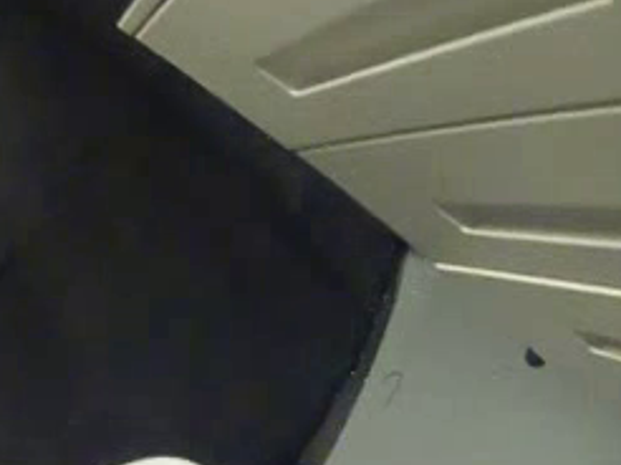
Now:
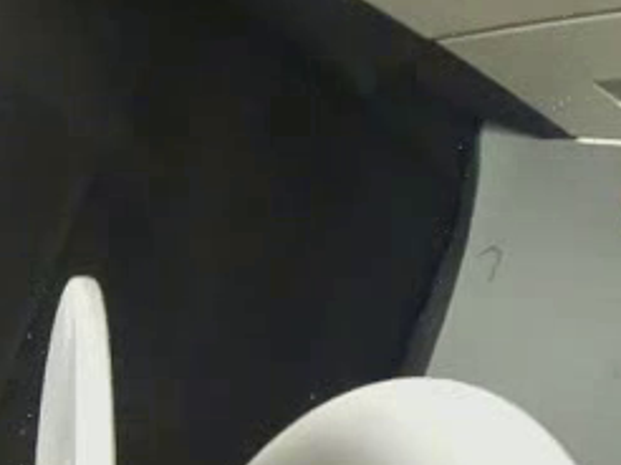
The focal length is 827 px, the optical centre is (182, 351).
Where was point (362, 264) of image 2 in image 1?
[262, 374]
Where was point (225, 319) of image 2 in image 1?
[115, 414]
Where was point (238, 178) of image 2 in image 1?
[150, 269]
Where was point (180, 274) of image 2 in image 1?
[77, 363]
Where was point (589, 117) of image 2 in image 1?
[436, 241]
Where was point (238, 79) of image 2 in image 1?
[168, 172]
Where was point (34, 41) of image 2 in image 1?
out of view
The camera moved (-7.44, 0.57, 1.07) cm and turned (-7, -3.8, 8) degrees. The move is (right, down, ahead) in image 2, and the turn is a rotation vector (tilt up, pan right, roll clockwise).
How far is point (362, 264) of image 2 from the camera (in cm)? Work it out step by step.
Same point in image 1: (262, 374)
Lens distortion: too large to triangulate
Depth by eye ≈ 118.6 cm
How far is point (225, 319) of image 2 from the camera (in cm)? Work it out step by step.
Same point in image 1: (115, 414)
Lens distortion: too large to triangulate
Depth by eye ≈ 112.5 cm
